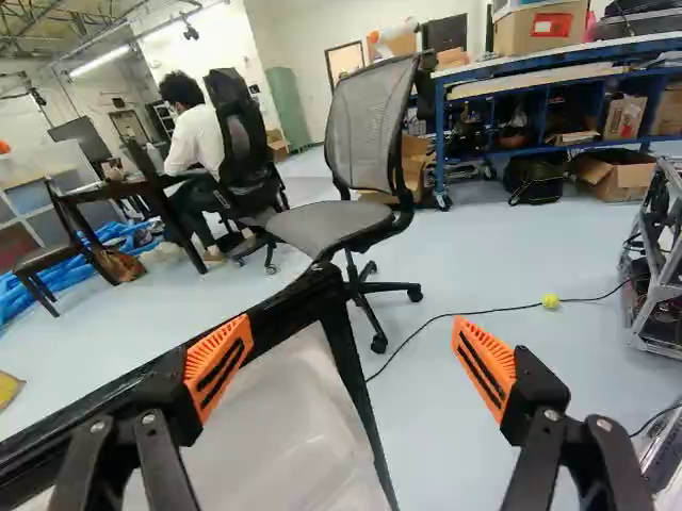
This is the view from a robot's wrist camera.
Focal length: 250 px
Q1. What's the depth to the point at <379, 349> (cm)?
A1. about 109 centimetres

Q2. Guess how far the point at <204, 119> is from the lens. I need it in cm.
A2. about 143 centimetres

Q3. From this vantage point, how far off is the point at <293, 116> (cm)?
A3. about 656 centimetres

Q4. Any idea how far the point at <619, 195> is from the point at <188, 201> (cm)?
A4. about 305 centimetres

